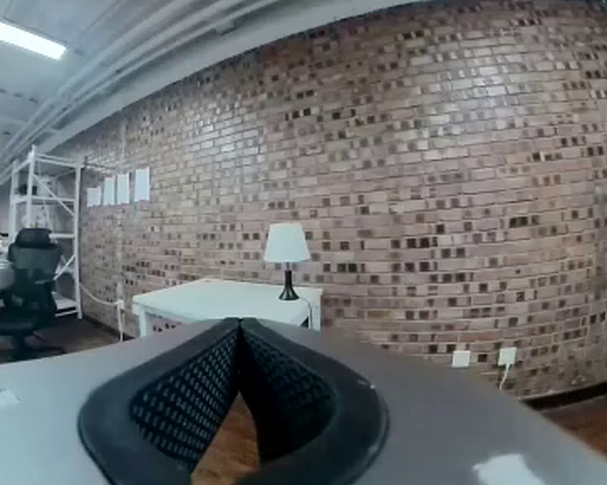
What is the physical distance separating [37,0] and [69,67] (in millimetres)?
1043

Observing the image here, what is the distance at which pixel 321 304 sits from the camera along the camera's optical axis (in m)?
1.460

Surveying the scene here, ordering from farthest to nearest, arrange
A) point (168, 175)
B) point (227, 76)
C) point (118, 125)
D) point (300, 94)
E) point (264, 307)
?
point (118, 125) > point (168, 175) > point (227, 76) > point (300, 94) > point (264, 307)

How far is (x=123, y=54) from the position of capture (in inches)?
61.67

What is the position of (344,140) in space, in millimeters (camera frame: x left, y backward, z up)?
(-245, -1355, 557)

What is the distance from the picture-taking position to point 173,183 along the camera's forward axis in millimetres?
1729

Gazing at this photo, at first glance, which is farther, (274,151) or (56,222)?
(56,222)

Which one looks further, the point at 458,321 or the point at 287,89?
the point at 287,89

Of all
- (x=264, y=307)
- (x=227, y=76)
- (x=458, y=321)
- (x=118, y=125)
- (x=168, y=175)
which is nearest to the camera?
(x=264, y=307)

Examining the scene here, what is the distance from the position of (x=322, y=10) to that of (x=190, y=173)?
4.918ft

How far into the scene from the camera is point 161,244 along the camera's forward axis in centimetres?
179.8

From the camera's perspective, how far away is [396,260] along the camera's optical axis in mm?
1334

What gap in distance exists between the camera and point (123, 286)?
6.511 feet

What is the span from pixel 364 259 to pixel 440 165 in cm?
61.4

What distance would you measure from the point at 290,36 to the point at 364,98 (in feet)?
2.332

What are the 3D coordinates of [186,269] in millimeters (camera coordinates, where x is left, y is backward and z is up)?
(838, -1733, -220)

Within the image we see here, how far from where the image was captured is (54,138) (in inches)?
97.06

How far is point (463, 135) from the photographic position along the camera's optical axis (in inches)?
46.56

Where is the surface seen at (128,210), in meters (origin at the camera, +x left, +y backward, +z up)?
(1.567, -1.913, 0.244)

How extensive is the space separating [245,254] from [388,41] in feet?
5.150

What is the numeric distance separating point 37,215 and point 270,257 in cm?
298.1

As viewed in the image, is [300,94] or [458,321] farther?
[300,94]

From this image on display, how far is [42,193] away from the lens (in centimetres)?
191.5
